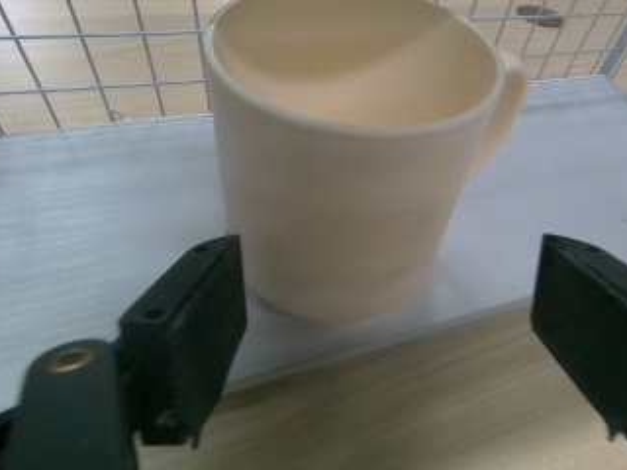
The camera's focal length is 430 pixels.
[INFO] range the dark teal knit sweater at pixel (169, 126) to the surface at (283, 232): Dark teal knit sweater not visible
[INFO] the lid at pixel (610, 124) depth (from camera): Can't see any lid
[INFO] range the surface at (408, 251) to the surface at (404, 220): 1.9 cm
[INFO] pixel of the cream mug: (353, 155)
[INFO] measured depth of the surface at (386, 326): 16.2 cm
